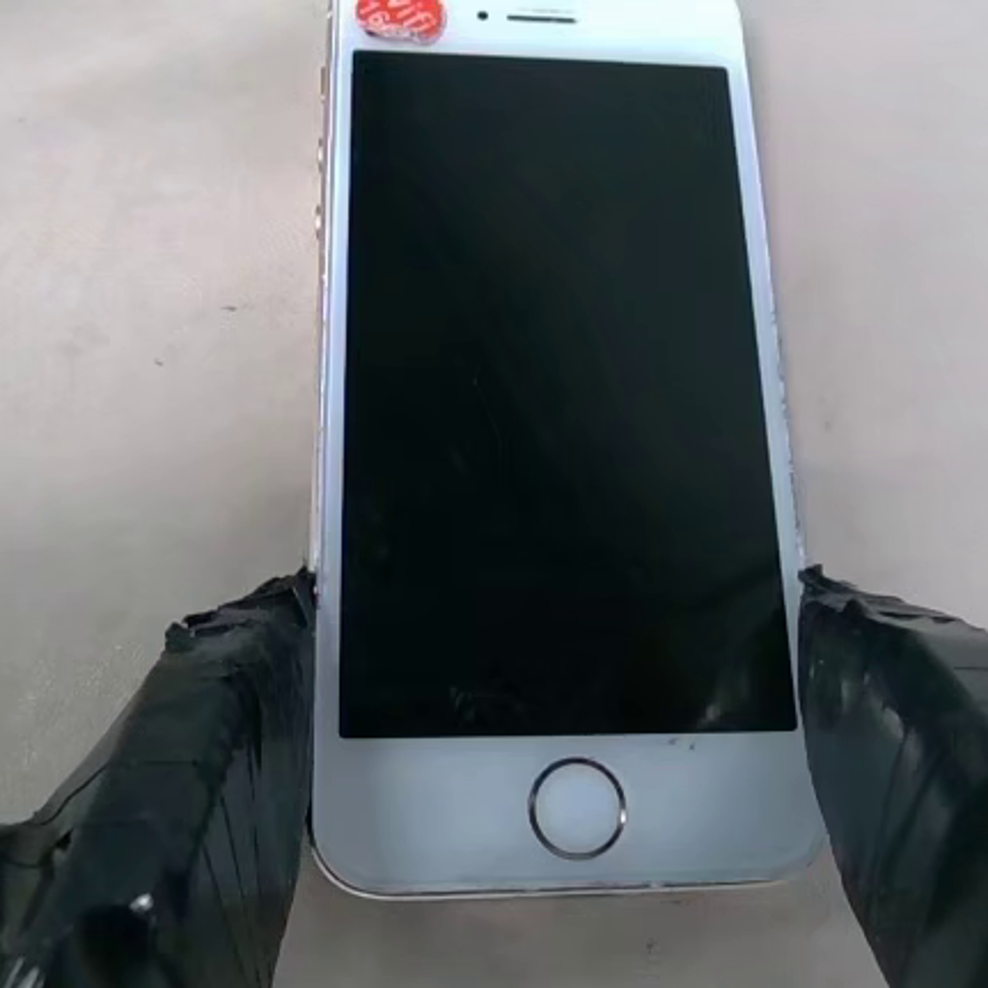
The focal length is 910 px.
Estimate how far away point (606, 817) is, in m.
0.095
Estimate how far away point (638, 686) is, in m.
0.099
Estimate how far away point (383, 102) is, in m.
0.113
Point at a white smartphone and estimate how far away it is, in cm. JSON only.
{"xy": [555, 539], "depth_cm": 10.3}
